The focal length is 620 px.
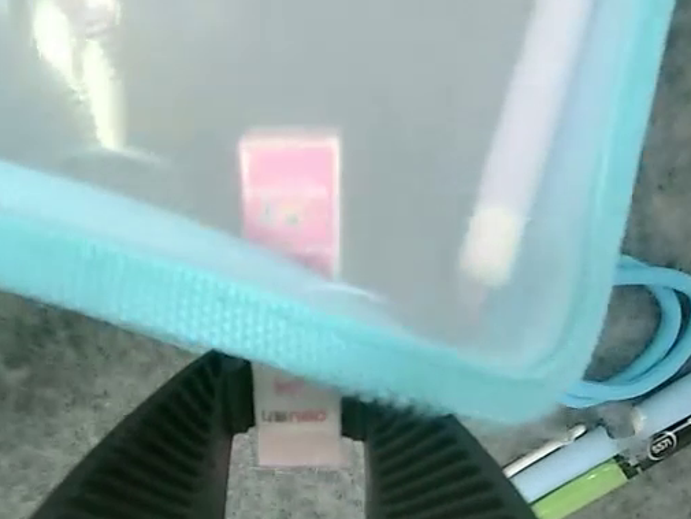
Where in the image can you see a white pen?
(524,111)

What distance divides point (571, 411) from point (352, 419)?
13.1 centimetres

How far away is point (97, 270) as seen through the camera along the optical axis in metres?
0.104

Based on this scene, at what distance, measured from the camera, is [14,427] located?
0.214 metres

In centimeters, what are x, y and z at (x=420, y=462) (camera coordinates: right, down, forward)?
(1.2, 3.2, 9.6)

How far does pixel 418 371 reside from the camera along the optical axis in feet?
0.343

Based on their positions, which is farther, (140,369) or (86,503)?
(140,369)

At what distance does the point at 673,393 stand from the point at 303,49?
170mm

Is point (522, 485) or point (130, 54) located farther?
point (522, 485)

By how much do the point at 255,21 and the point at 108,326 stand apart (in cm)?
10.9

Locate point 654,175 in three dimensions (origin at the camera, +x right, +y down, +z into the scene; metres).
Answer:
(0.098, -0.026, 0.198)

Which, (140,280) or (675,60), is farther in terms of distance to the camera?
(675,60)

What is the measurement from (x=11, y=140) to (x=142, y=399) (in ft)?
0.306

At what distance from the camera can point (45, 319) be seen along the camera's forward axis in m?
0.204

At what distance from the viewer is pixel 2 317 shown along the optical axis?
0.203 metres

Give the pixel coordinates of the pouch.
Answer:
(300, 55)

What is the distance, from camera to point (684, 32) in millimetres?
186

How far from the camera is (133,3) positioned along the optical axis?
172mm

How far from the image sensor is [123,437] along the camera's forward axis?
94mm
